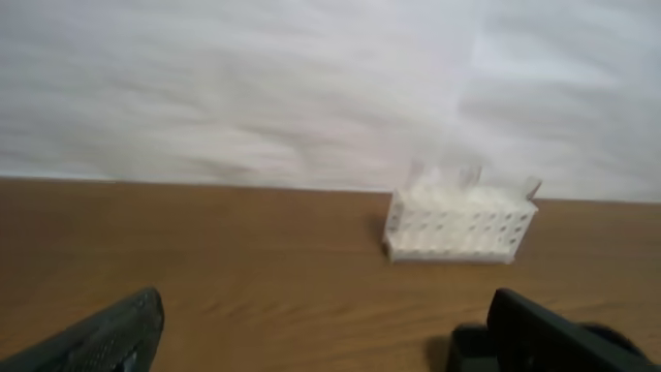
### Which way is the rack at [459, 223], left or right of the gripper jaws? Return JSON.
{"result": "right"}

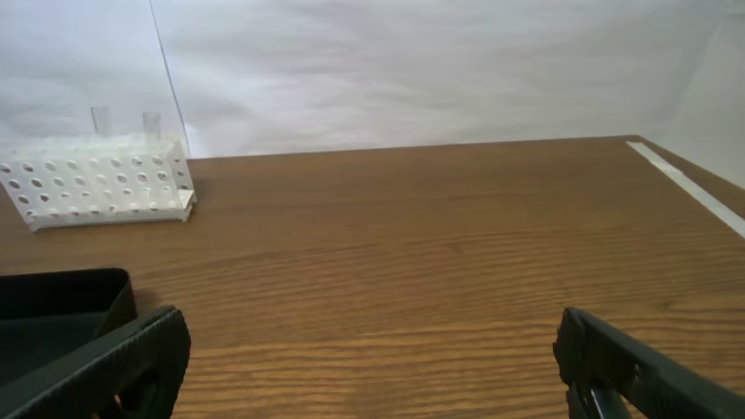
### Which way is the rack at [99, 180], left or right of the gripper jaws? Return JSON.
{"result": "left"}

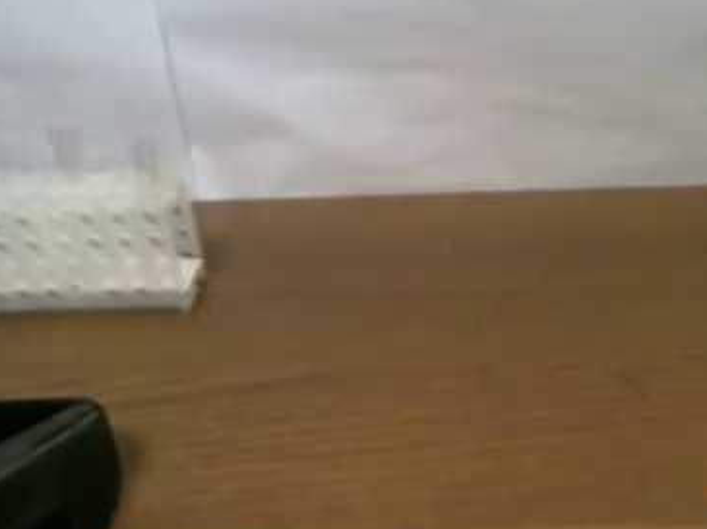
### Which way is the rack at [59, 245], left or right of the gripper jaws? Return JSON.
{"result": "left"}

